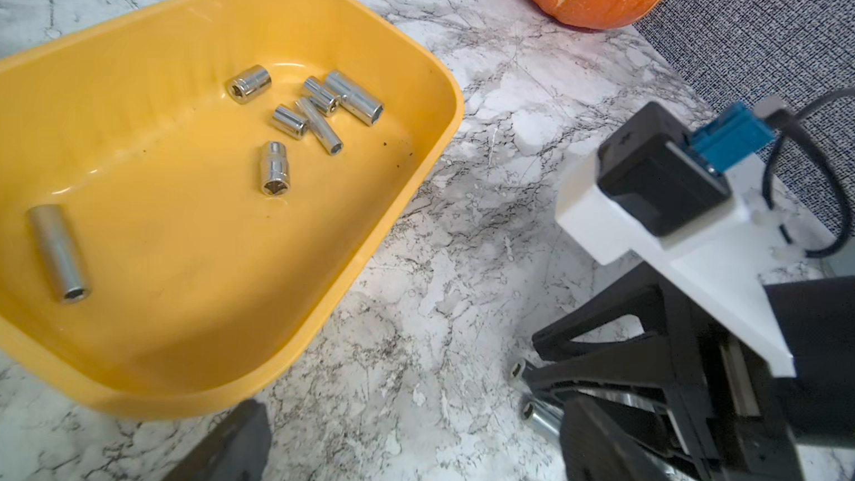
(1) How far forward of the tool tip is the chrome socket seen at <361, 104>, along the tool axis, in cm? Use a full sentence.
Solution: In the gripper's forward direction, the gap from the tips to the chrome socket seen at <361, 104> measures 20.5 centimetres.
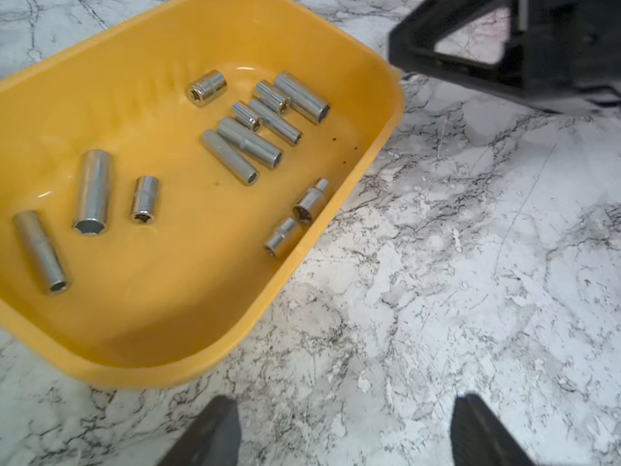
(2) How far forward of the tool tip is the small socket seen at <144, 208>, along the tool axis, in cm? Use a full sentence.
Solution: In the gripper's forward direction, the gap from the tips to the small socket seen at <144, 208> measures 12.6 centimetres.
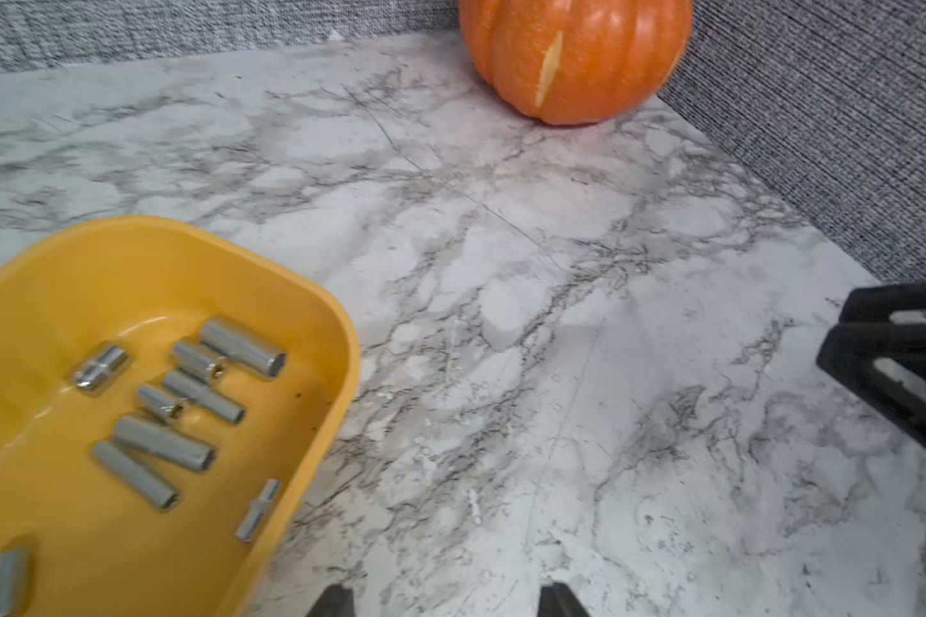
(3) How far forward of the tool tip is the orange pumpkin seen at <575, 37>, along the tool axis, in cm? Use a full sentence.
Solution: In the gripper's forward direction, the gap from the tips to the orange pumpkin seen at <575, 37> measures 35.4 centimetres.
